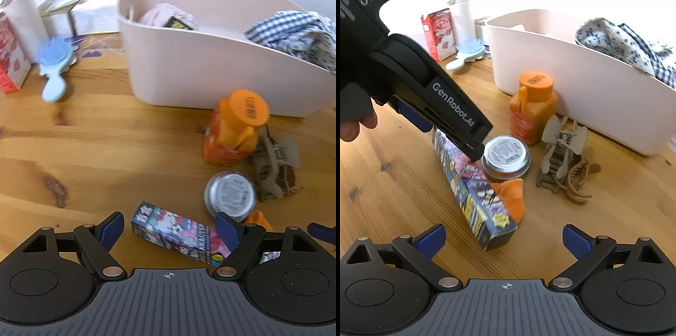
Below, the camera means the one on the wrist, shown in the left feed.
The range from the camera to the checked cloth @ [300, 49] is 11.2 centimeters.
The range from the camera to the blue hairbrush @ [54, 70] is 21.4 centimeters.
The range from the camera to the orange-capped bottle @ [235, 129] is 15.1 centimeters.
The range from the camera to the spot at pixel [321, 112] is 25.9 centimeters.
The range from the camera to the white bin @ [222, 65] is 13.7 centimeters.
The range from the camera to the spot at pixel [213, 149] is 18.1 centimeters.
